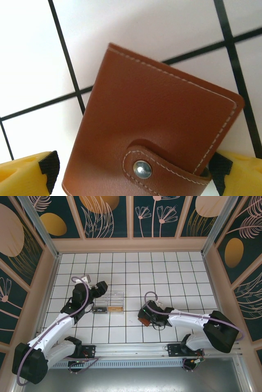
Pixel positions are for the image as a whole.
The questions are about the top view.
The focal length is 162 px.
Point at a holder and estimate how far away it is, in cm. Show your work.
Pixel: (163, 118)
Edges: (83, 117), (231, 166)
Span in pixels = sqrt((231 - 83)**2 + (166 - 117)**2) = 156 px
True span ~ 7.9 cm
Depth = focal length * true span / span in pixels = 162 * 7.9 / 156 = 8.2 cm
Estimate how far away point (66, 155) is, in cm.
13.1
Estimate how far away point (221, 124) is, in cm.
6.9
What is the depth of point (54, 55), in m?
0.121
